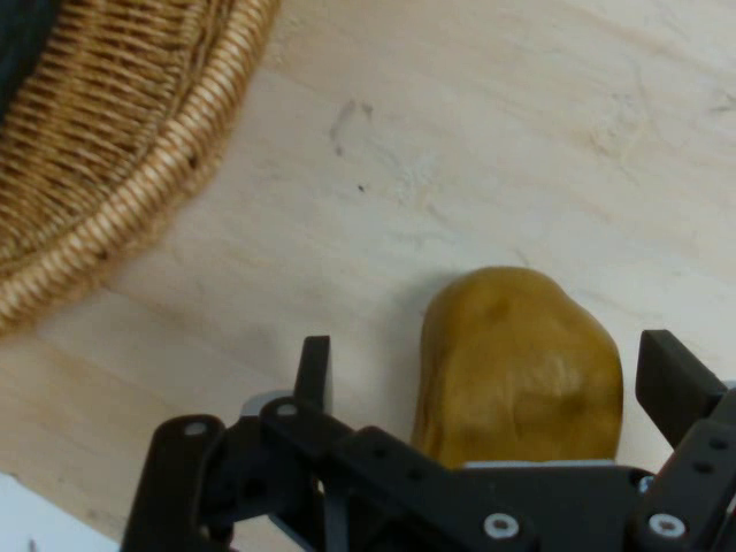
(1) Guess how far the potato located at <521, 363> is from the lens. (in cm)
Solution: approximately 18.1 cm
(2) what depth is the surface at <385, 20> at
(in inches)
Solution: approximately 10.8 in
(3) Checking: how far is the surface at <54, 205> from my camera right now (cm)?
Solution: approximately 25.0 cm
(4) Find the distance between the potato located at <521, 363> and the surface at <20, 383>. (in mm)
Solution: approximately 177 mm
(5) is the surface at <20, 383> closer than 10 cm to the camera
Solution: no
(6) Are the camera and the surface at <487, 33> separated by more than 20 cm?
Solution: yes
